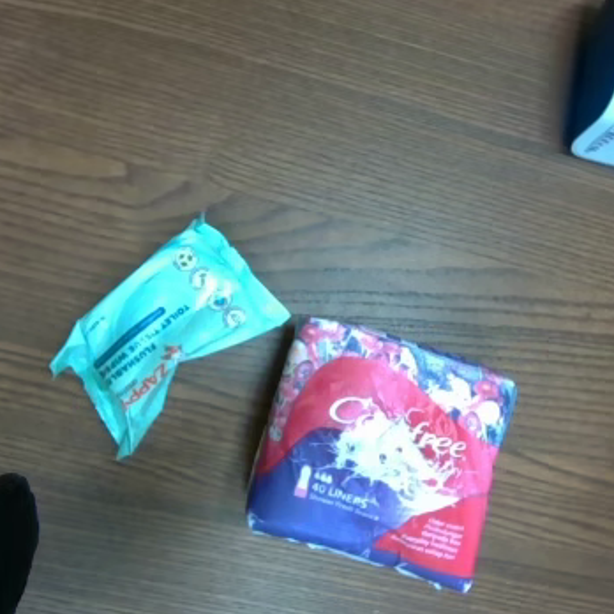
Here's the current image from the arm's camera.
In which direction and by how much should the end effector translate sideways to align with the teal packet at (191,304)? That's 7.6 centimeters left.
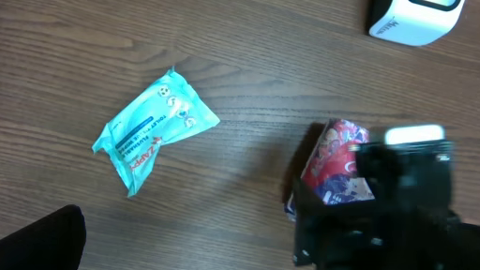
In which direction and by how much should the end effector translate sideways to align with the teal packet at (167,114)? That's 7.6 centimeters left.
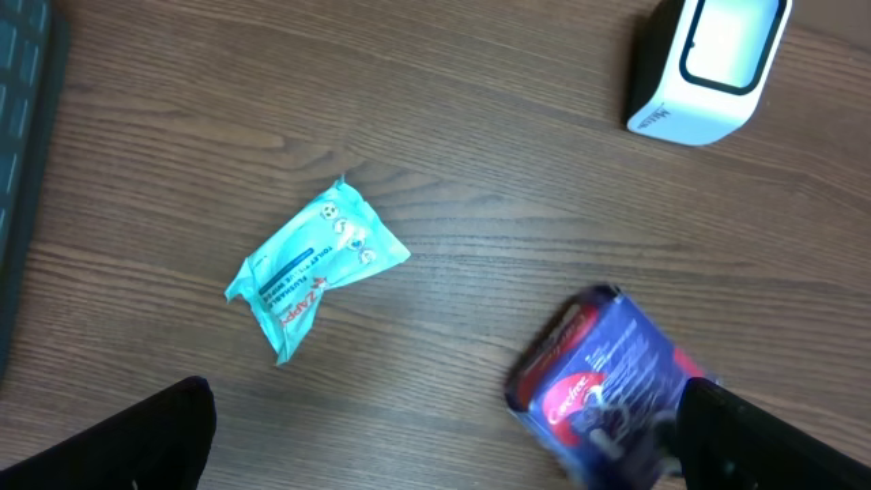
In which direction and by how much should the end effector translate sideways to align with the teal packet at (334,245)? That's 7.6 centimeters left.
